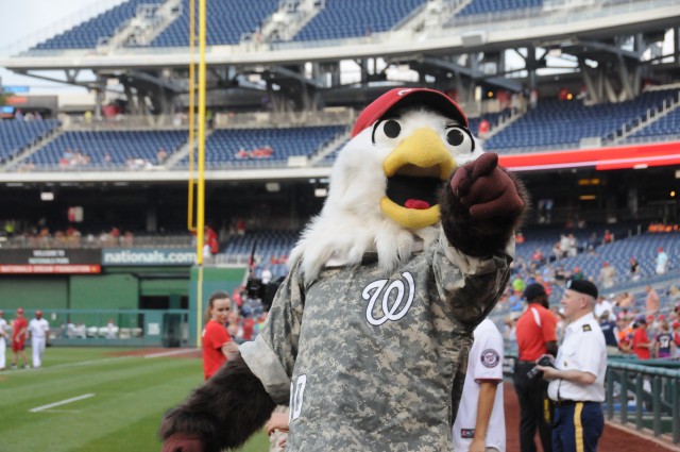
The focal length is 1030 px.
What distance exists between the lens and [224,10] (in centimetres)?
3825

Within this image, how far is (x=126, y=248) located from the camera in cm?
3331

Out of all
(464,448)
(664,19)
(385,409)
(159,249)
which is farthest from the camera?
(159,249)

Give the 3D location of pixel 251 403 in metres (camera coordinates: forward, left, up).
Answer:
(2.84, 0.24, -0.49)

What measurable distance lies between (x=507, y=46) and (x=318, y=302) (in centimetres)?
2886

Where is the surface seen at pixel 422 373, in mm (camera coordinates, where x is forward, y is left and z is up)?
(2516, -201, -361)

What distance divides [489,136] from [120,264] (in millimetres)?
12442

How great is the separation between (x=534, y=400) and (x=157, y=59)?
91.1 feet

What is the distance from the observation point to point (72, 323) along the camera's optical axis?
3142 cm

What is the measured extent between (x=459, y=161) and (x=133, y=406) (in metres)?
11.3

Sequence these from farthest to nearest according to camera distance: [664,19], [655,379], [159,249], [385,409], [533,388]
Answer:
[159,249] → [664,19] → [655,379] → [533,388] → [385,409]

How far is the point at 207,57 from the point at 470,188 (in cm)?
3209

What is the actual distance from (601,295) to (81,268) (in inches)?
715

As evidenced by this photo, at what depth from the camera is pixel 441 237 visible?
93.6 inches

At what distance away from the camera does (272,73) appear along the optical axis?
113 feet

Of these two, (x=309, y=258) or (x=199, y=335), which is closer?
(x=309, y=258)

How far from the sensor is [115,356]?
81.6ft

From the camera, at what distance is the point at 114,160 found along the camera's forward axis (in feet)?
113

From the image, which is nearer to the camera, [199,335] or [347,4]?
[199,335]

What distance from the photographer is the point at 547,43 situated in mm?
29344

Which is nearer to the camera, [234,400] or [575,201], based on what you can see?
[234,400]

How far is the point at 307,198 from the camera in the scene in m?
35.3

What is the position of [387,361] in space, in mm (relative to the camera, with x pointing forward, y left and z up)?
(2516, -116, -330)
